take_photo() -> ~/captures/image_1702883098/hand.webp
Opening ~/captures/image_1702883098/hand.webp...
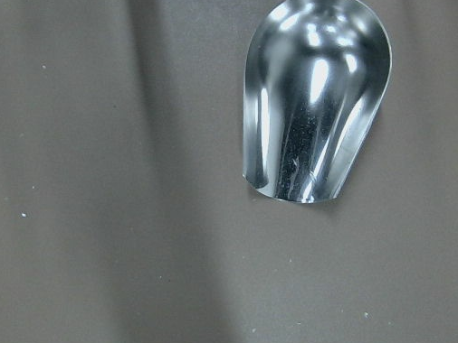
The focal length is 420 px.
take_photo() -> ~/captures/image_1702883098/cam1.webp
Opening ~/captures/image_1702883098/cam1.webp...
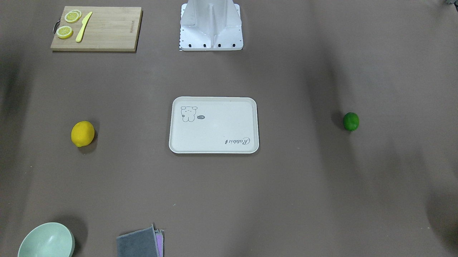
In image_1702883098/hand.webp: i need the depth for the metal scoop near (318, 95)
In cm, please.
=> About 28.9 cm
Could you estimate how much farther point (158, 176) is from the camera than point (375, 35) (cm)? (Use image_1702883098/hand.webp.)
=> About 4.9 cm
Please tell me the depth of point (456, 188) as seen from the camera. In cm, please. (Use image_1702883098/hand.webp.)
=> About 31.0 cm
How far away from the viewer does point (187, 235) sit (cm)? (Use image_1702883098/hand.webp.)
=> About 32.3 cm
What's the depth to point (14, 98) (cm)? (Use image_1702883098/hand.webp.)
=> About 33.0 cm
